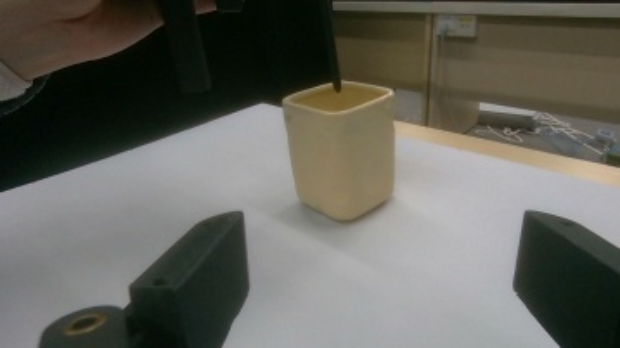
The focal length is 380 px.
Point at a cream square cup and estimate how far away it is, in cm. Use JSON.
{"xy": [338, 123], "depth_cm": 30.1}
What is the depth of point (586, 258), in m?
0.077
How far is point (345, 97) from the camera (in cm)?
37.6
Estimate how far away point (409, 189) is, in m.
0.405
